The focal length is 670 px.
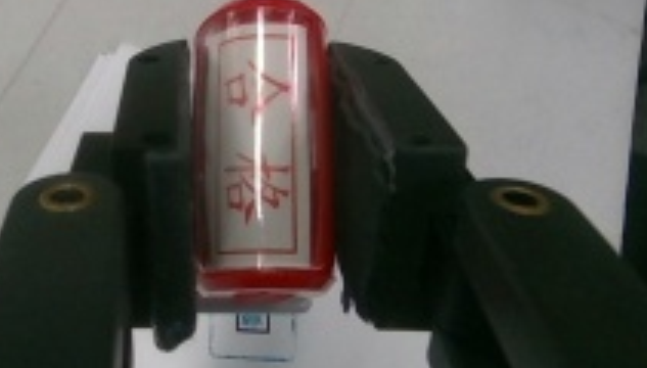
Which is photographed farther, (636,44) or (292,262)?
(636,44)

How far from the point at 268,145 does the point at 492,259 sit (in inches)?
1.58

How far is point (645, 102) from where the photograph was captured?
3.861ft

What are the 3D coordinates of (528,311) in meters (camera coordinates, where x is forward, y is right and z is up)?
(0.067, 0.019, -0.012)

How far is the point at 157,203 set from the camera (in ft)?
0.268

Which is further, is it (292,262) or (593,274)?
(292,262)

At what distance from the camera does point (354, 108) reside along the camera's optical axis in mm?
98

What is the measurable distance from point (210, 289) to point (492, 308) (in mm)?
43

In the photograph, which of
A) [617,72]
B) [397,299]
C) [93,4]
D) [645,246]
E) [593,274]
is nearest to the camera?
[593,274]

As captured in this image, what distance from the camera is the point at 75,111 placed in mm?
197

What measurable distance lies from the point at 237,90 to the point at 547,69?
178 millimetres

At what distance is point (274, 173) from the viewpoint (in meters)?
0.101

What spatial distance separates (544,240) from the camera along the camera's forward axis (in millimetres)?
77

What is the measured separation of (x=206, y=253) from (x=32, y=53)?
0.453 ft

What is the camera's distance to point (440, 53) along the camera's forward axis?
0.800ft

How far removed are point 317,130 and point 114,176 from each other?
0.035 meters

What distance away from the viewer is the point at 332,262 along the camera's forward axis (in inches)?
4.13

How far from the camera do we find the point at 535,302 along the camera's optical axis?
2.65 inches

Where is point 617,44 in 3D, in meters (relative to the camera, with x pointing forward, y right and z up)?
(0.268, 0.108, 0.053)

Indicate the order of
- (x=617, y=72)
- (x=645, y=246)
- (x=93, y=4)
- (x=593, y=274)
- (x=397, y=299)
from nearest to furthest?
(x=593, y=274)
(x=397, y=299)
(x=93, y=4)
(x=617, y=72)
(x=645, y=246)

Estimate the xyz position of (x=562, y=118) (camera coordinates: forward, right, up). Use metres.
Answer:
(0.245, 0.080, 0.023)

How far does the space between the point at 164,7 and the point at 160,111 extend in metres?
0.147
